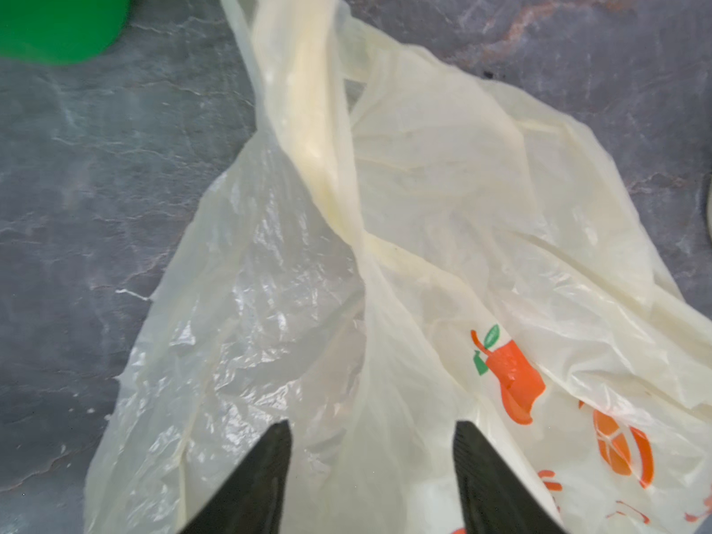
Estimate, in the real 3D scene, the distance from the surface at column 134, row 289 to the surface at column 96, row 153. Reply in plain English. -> About 64 mm.
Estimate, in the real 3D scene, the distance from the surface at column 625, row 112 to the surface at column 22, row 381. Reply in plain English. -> About 370 mm.
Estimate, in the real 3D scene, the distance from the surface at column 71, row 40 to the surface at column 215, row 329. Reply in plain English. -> About 127 mm.
